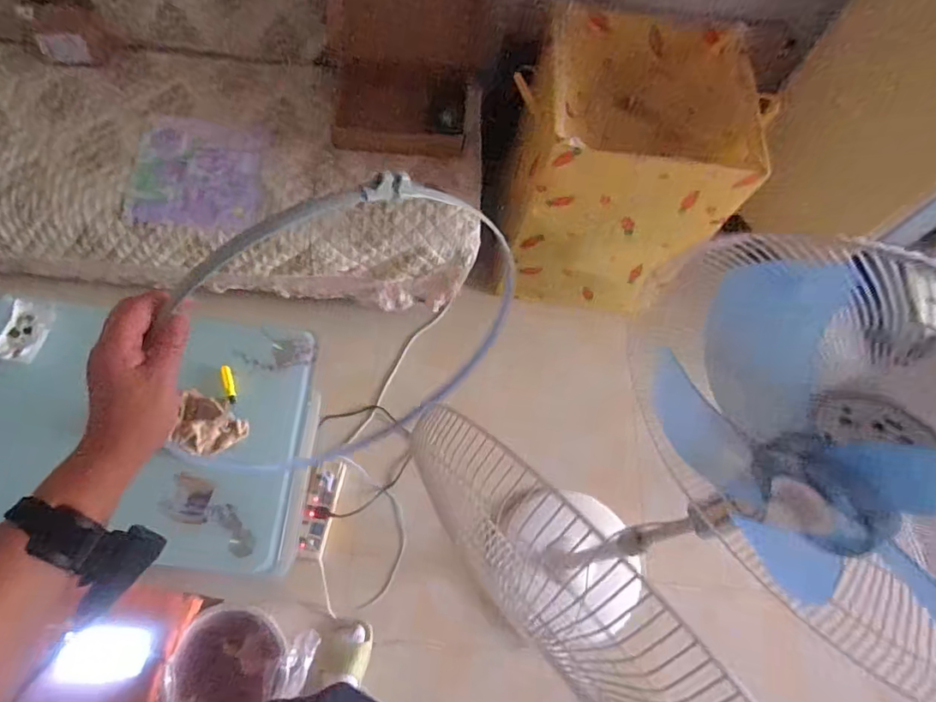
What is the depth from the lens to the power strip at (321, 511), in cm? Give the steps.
Edge pixels: (329, 463), (309, 559)
True size across the view ≈ 25.6 cm
Apparent size = √((329 − 309)² + (559 − 463)²) = 98 px
Focal length ≈ 540 px
Distance = focal length × true size / apparent size = 540 × 25.6 / 98 = 141.1 cm
